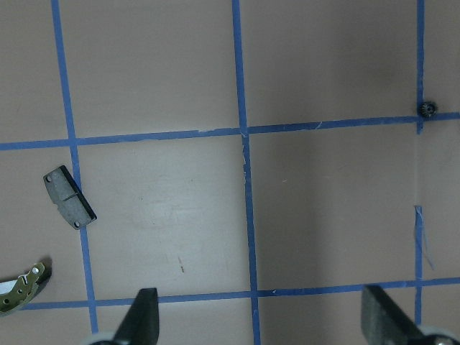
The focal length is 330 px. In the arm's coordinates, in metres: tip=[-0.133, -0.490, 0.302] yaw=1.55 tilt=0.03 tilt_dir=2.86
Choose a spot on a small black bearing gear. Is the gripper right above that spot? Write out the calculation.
Small black bearing gear: pixel (428, 109)
Going straight down, the gripper lands at: (240, 195)
Offset right in the picture ≈ 0.259 m
Offset up in the picture ≈ 0.115 m
Picture right, in the arm's axes = (cos(yaw), sin(yaw)) = (cos(1.55), sin(1.55)) = (0.021, 1.000)
Picture up, in the arm's axes = (-sin(yaw), cos(yaw)) = (-1.000, 0.021)
Move = offset right × picture right + offset up × picture up = 0.259 × (0.021, 1.000) + 0.115 × (-1.000, 0.021) = (-0.110, 0.261) m
New position = tip + move = (-0.133, -0.490) + (-0.110, 0.261) = (-0.243, -0.229) m
Length of the move = √((-0.110)² + 0.261²) = 0.283 m
Lined up (within 0.02 m)? 0.283 ≥ 0.02, so no
